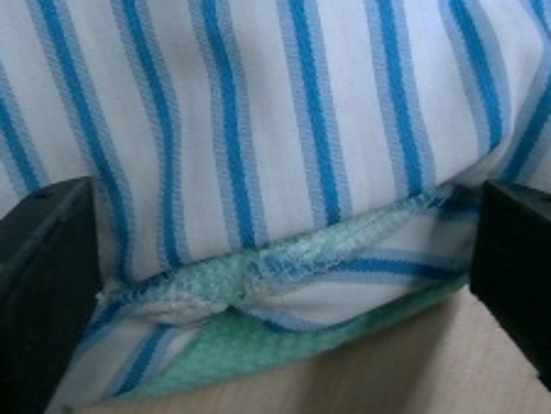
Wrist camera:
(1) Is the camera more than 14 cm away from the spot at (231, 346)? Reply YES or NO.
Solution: NO
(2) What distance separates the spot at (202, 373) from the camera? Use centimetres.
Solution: 9.9 cm
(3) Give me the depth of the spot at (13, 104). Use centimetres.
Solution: 8.5 cm
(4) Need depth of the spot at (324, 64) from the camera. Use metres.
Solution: 0.086 m
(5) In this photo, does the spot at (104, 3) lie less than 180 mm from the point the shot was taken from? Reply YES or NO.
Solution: YES
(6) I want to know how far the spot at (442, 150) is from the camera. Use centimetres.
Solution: 8.8 cm
